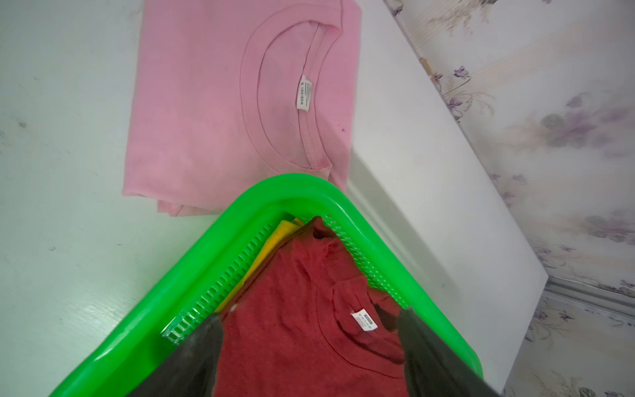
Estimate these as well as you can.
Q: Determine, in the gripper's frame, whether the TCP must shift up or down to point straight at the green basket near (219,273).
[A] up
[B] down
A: [B]
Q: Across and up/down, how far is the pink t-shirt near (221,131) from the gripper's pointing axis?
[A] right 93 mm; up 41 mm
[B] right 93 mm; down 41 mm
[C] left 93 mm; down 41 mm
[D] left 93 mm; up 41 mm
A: [D]
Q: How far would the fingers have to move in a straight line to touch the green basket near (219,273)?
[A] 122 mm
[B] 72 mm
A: [A]
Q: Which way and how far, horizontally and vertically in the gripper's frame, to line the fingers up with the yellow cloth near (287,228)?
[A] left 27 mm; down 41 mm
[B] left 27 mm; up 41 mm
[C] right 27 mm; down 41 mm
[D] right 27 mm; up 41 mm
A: [A]
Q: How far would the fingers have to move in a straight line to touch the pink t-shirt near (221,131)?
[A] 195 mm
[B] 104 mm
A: [A]
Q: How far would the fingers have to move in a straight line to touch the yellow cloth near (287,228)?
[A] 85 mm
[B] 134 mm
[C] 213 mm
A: [B]
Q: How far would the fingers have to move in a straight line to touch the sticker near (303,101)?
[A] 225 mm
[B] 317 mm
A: [A]
